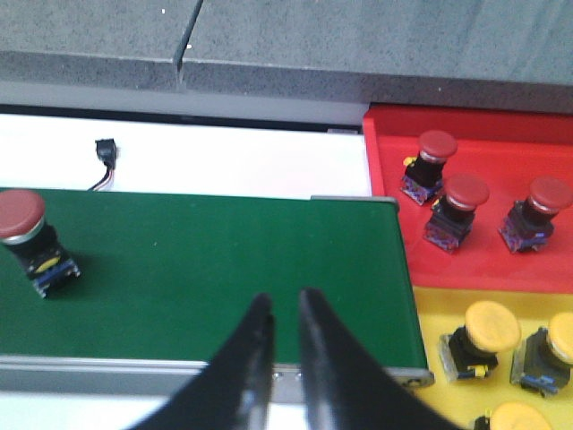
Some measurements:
(1) how far the yellow tray at [462, 400] from gripper fingers
Solution: 11.4 inches
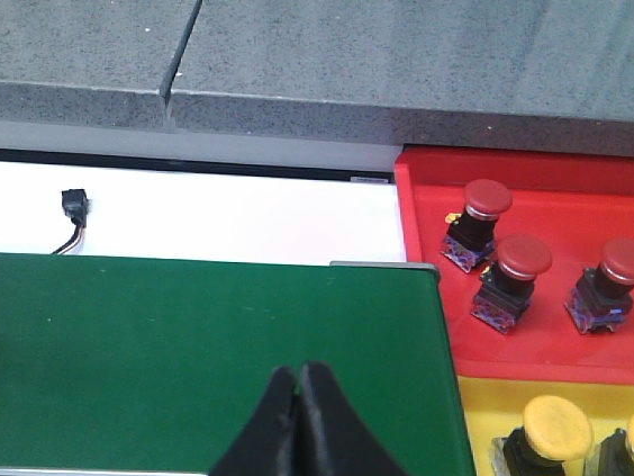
(2) how far the green conveyor belt at [93, 362] from gripper fingers
Solution: 9.9 inches
